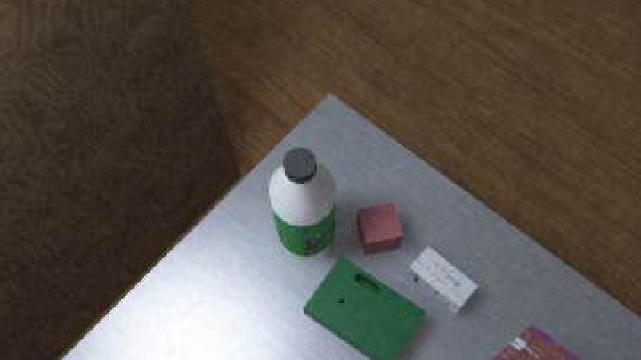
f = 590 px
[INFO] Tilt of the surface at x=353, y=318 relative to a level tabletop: 0°
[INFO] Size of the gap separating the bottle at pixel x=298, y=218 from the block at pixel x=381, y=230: 2.7 centimeters
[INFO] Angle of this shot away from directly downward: 26°
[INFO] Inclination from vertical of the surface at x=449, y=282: 89°
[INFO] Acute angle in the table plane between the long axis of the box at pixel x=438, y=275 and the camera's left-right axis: 42°
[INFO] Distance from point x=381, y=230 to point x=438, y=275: 7.9 centimeters
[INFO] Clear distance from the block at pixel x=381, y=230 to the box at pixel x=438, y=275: 2.5 centimeters
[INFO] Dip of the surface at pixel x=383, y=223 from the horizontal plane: 0°
